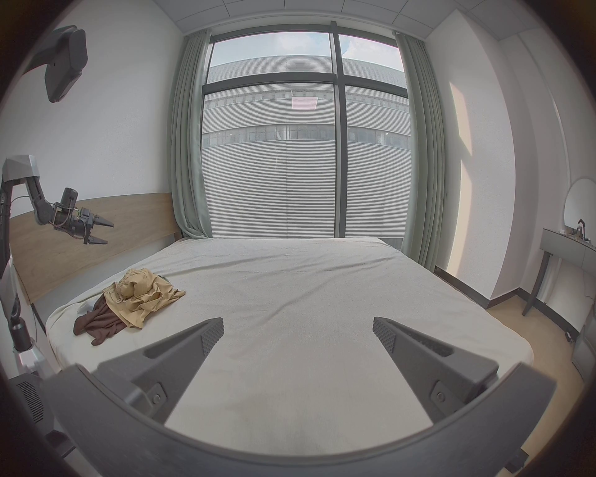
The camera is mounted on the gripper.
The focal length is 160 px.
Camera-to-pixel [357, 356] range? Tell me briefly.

Maybe 0.34 meters.

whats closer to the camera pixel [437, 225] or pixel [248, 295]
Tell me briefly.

Closer: pixel [248, 295]

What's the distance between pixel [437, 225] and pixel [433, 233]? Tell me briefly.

0.08 meters or so.

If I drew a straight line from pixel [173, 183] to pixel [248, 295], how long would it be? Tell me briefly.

~1.37 meters

